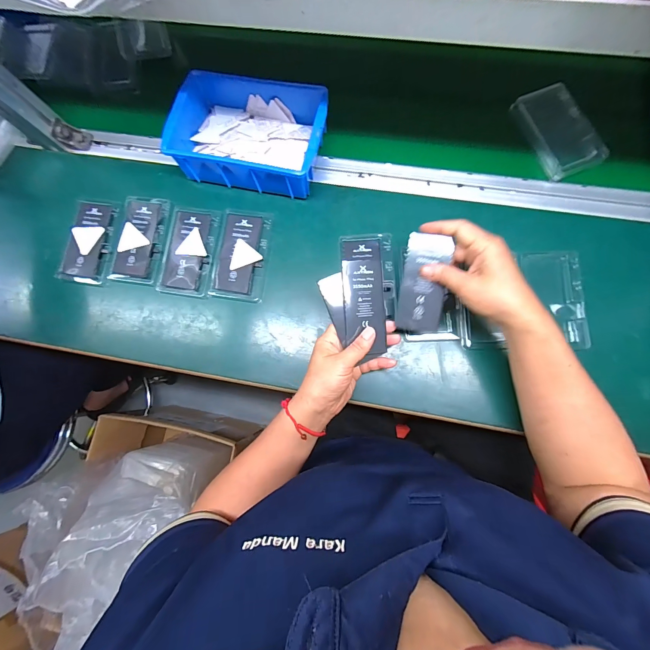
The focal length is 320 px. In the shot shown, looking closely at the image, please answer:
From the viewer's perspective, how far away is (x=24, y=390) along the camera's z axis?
24.32 inches

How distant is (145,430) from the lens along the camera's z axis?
951 millimetres

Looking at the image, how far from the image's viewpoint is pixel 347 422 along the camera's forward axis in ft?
1.767

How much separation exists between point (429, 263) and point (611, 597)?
295 mm

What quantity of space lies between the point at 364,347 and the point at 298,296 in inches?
5.12

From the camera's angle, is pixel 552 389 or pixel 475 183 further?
pixel 475 183

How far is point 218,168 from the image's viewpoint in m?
0.428

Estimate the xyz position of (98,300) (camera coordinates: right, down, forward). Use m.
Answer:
(-0.324, -0.035, 0.461)

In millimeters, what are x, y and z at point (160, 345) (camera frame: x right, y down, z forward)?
(-228, 28, 446)

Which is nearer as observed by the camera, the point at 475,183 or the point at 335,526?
the point at 335,526

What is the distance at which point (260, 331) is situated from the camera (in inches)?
17.34

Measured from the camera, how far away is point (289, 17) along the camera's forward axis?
0.290m

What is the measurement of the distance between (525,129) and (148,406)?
1.172 m

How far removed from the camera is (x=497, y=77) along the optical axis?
548 mm

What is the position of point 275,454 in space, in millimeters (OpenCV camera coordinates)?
(-57, 148, 369)

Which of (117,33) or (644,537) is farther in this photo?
(117,33)

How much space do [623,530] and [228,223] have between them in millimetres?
529

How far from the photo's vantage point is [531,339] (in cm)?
31.8

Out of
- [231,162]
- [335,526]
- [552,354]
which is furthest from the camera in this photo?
[231,162]

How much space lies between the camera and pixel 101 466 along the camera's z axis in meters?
0.784

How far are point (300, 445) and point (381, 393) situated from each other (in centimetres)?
12.3

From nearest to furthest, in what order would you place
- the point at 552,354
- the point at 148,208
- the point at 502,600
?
the point at 502,600, the point at 552,354, the point at 148,208

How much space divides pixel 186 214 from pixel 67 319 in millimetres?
242
